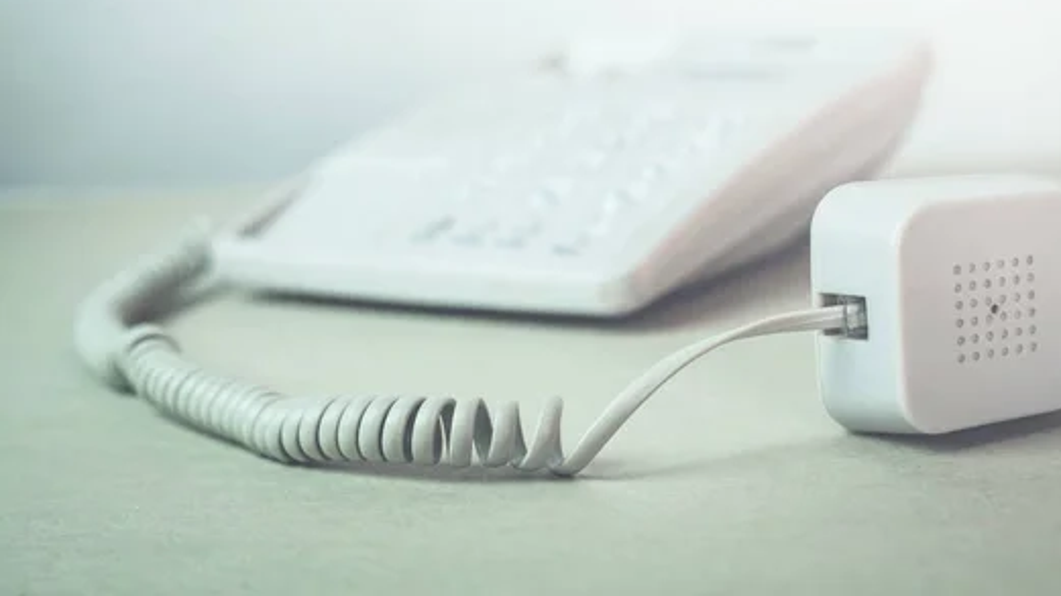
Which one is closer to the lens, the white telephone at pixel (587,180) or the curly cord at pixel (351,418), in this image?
the curly cord
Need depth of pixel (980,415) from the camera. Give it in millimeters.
526 millimeters
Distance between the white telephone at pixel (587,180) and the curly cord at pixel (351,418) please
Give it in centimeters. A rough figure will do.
18 centimeters
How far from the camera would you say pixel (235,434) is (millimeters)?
560 millimeters
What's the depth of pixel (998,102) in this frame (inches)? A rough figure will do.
36 inches
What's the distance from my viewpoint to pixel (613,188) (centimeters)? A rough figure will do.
68 centimeters
